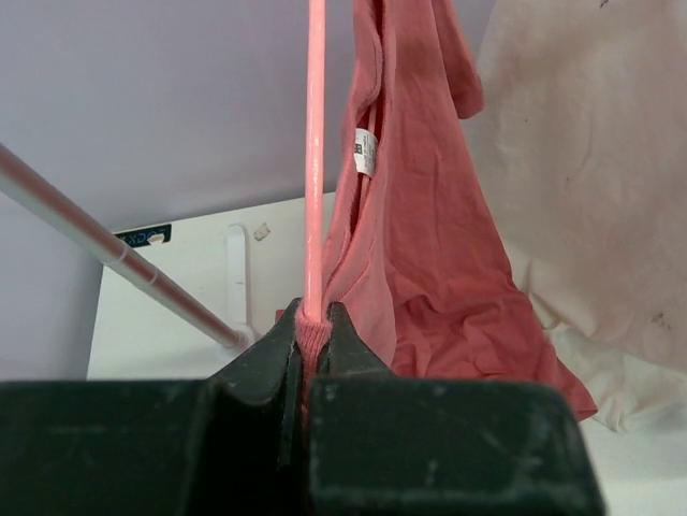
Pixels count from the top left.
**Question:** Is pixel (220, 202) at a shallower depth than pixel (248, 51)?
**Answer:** No

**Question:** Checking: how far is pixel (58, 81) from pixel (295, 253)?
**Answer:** 35.3 centimeters

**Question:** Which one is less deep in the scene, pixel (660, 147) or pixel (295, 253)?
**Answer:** Pixel (660, 147)

